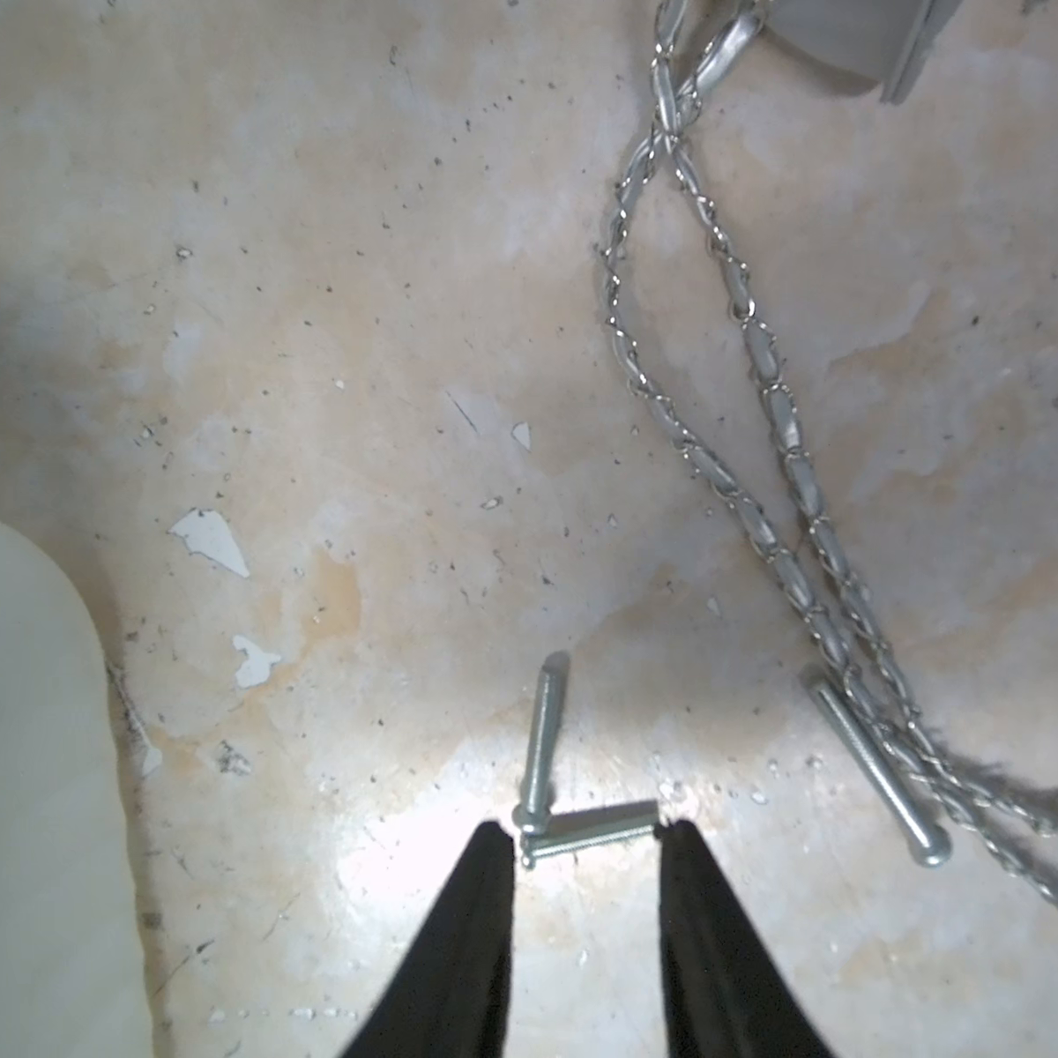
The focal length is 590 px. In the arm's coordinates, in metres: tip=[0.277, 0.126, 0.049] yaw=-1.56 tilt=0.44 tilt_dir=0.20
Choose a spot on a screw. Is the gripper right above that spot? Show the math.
Screw: at (551, 681)
Where the gripper would land: (568, 755)
Gap right in the image ≈ -0.004 m
Gap up in the image ≈ 0.016 m
Image right, in the arm's axes = (cos(yaw), sin(yaw)) = (cos(-1.56), sin(-1.56)) = (0.011, -1.000)
Image up, in the arm's axes = (-sin(yaw), cos(yaw)) = (1.000, 0.011)
Move = gap right * image right + gap up * image up = -0.004 * (0.011, -1.000) + 0.016 * (1.000, 0.011) = (0.016, 0.004) m
Goal = tip + move = (0.277, 0.126) + (0.016, 0.004) = (0.293, 0.130) m
Length of the move = sqrt(0.016^2 + 0.004^2) = 0.016 m
Lined up (within 0.02 m)? 0.016 < 0.02, so yes
